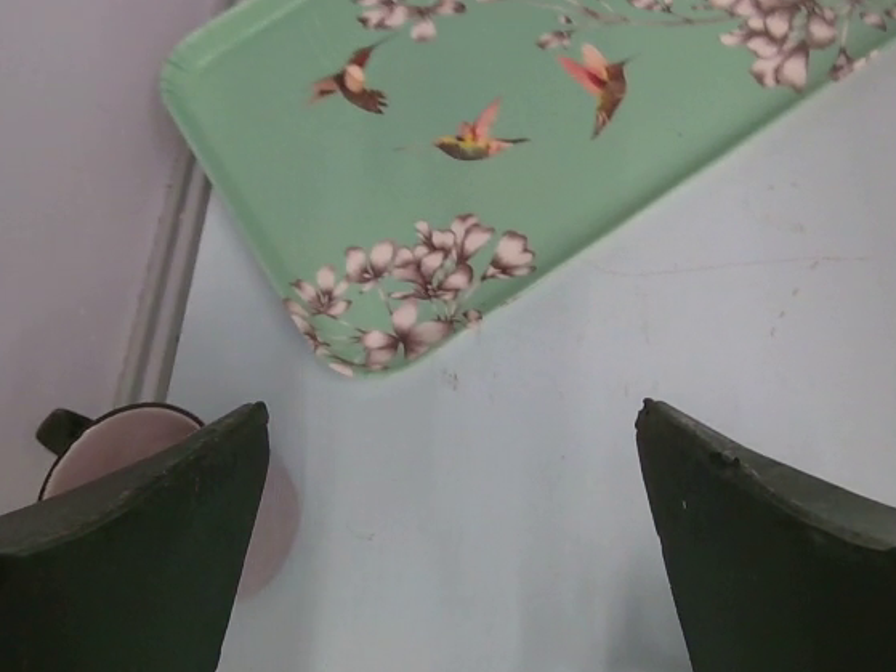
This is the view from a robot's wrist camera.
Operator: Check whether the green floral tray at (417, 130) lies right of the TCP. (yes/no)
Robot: no
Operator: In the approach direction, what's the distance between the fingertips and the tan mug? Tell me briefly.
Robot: About 5.8 cm along the axis.
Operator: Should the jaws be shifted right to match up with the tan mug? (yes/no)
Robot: no
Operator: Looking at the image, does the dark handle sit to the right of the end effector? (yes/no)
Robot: no
